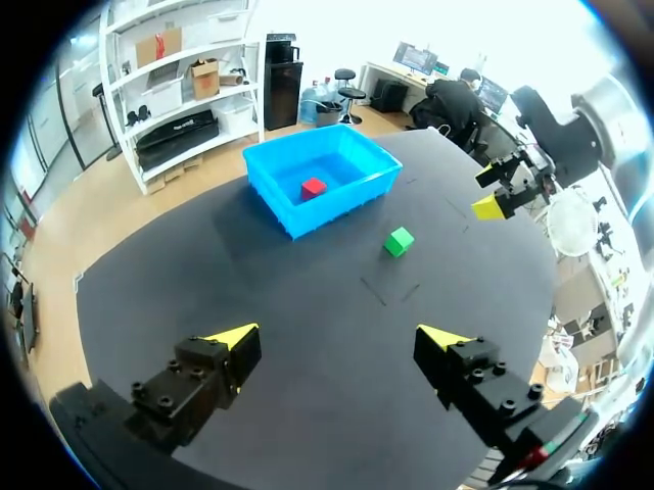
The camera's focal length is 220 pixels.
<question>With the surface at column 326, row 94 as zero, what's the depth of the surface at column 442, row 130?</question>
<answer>around -309 mm</answer>
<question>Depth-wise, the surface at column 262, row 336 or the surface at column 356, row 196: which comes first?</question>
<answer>the surface at column 262, row 336</answer>
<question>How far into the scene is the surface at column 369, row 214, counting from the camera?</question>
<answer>around 364 mm</answer>
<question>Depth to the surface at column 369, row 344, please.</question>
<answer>around 247 mm</answer>
